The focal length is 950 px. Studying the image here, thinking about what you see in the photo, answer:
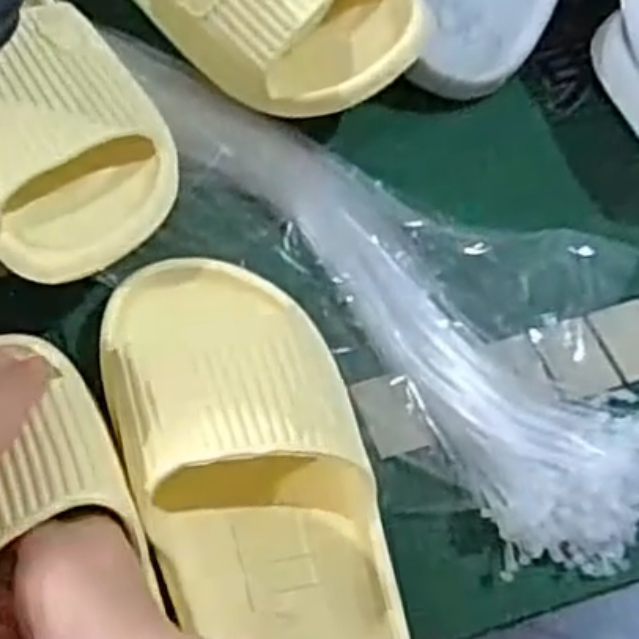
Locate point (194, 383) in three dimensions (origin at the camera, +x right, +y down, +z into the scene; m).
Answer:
(-0.053, 0.027, 0.395)

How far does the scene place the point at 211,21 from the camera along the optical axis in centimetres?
49.8

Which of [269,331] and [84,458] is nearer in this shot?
[84,458]

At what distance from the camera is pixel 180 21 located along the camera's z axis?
0.510 m

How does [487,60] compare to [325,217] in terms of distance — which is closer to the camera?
[325,217]

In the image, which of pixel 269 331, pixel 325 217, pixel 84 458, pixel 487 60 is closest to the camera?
pixel 84 458

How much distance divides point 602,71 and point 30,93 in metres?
0.313

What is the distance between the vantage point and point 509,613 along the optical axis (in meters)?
0.420

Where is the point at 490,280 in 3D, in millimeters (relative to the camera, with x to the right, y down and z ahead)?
(79, -18, 484)

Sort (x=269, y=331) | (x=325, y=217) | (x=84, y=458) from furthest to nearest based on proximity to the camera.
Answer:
(x=325, y=217)
(x=269, y=331)
(x=84, y=458)

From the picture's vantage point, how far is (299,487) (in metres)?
0.415

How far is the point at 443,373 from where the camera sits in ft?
1.507

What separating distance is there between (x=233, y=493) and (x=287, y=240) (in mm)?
136

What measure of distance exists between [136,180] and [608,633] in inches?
11.22

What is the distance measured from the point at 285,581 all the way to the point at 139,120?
220mm

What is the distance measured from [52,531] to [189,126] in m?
0.242

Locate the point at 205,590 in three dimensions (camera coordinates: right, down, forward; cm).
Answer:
(-4.8, 11.3, 39.2)

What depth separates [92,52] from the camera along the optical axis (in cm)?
44.6

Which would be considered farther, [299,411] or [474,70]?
[474,70]

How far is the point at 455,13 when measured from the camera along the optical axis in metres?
0.542

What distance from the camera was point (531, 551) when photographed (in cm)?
42.9

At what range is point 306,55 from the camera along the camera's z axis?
50.9cm

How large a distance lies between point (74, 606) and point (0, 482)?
2.95 inches
